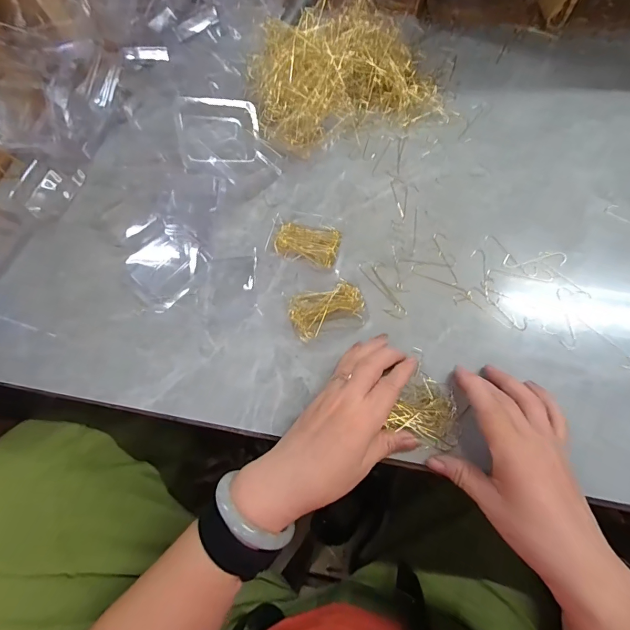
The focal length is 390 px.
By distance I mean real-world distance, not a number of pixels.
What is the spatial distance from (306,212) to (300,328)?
14.3cm

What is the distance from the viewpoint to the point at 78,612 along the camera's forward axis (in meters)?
0.361

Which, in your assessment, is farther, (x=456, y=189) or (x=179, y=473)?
(x=179, y=473)

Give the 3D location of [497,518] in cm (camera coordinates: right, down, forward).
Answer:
(13.2, 14.5, 27.8)

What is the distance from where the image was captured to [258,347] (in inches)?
15.25

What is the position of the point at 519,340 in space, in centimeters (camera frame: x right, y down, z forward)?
(19.5, 2.3, 35.5)

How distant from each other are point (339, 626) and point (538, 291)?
35.7 cm

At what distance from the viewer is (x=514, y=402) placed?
1.003 feet

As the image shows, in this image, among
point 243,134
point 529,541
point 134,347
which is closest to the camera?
point 529,541

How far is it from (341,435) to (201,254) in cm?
24.9

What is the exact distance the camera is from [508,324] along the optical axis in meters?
0.361

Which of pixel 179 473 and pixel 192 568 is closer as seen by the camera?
pixel 192 568

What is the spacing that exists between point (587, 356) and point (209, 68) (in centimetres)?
59.3

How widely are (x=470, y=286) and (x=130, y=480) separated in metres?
0.395

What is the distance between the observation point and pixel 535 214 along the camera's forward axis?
0.401 m

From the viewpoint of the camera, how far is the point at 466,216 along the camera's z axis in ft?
1.347

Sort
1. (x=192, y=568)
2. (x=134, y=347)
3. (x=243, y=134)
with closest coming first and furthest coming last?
(x=192, y=568)
(x=134, y=347)
(x=243, y=134)

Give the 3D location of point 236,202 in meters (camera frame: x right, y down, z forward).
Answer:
(-0.089, -0.132, 0.450)

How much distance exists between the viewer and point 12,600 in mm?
355

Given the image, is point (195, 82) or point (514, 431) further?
point (195, 82)

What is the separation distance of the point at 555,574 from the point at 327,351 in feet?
0.764

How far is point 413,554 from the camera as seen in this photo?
0.494 m

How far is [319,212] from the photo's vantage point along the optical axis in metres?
0.434
